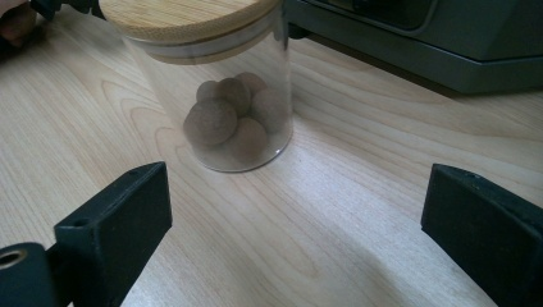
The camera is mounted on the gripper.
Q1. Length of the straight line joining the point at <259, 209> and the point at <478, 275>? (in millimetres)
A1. My estimate is 90 millimetres.

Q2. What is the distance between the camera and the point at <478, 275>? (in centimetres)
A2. Close to 6.8 centimetres.

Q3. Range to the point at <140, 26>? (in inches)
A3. Roughly 3.1 inches.

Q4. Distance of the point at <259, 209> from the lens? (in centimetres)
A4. 13.7 centimetres.

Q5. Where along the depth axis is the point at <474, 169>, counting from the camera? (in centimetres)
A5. It's roughly 13.8 centimetres from the lens.

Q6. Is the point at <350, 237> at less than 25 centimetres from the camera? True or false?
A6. true

